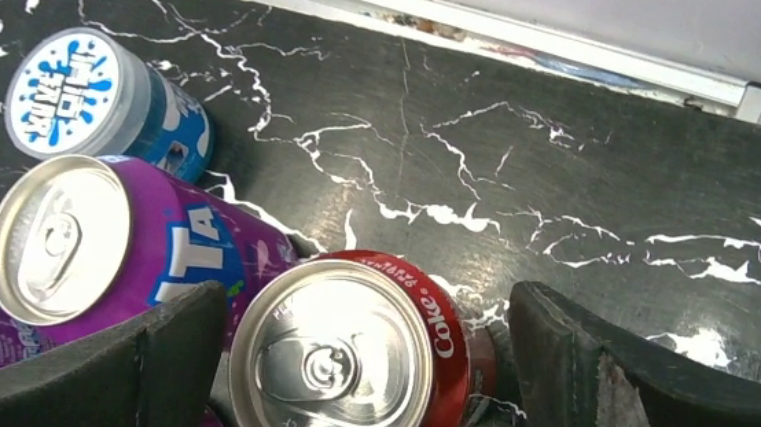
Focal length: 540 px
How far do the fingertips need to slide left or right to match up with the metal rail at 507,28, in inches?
right 2.7 in
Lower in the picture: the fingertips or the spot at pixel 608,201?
the fingertips
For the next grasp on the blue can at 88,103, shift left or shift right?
left
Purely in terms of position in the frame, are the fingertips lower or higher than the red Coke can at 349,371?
higher
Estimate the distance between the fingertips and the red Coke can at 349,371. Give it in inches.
1.1 in
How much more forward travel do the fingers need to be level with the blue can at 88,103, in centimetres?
11.1 cm
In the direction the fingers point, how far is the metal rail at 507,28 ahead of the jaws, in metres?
0.177 m
